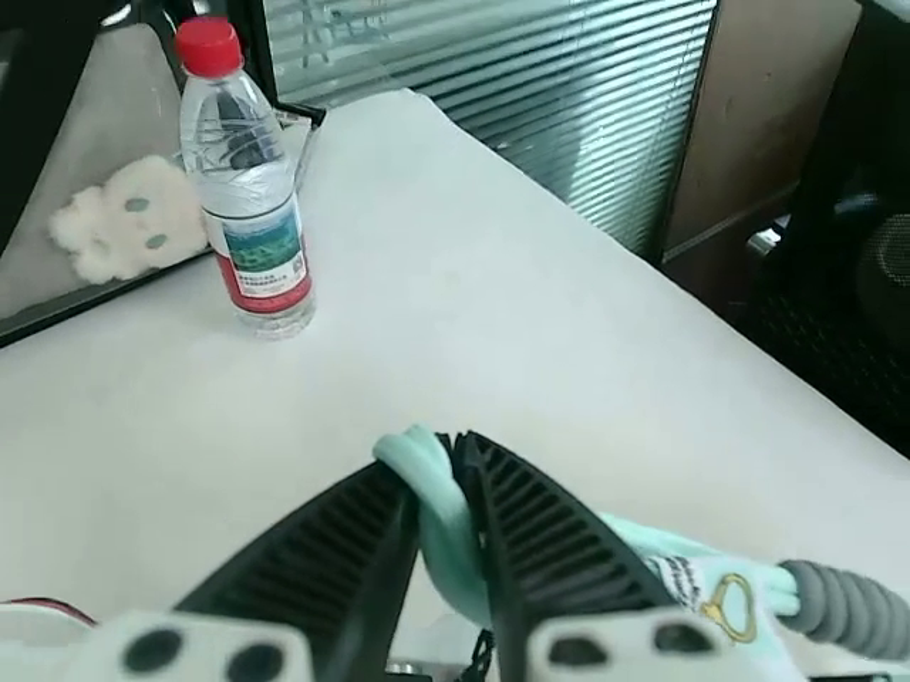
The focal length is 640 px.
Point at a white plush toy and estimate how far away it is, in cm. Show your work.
Position in the image: (121, 213)
Endpoints: (107, 181), (150, 268)
Span in pixels = √((150 - 107)² + (268 - 181)²) = 97 px
Actual span ≈ 6.8 cm
Depth = focal length × actual span / span in pixels = 640 × 6.8 / 97 = 44.9 cm
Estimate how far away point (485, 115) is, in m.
0.856
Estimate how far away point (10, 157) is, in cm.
41.0
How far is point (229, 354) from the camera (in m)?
0.494
